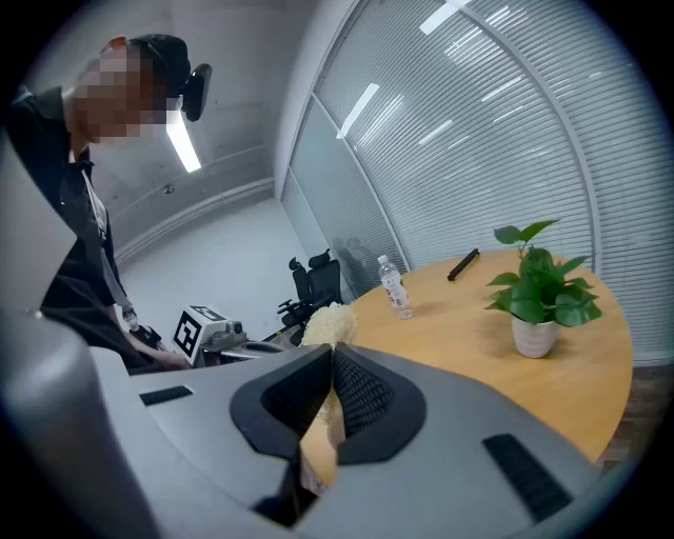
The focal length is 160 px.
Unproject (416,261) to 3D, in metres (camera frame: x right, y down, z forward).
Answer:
(0.565, -0.032, 1.041)

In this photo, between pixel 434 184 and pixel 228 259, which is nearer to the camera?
pixel 434 184

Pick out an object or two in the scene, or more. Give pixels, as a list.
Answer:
- sponge [329, 321]

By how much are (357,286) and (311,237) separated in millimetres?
1082

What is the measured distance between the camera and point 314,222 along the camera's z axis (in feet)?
6.916

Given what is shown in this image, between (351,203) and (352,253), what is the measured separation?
21.20 inches

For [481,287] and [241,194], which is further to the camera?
[241,194]

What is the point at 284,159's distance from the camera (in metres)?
1.930

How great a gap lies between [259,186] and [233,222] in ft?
2.866

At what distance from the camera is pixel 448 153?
1.831 feet

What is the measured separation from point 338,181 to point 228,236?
8.140ft

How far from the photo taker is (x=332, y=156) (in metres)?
1.270

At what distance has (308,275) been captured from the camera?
1909 millimetres

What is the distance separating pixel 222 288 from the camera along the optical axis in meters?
2.517

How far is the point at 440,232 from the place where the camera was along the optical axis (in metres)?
0.801

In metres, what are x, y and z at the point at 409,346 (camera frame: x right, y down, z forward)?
(0.194, 0.215, 0.373)

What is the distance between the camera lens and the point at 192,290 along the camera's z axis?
234.1 cm

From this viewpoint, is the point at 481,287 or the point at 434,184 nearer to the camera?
the point at 481,287
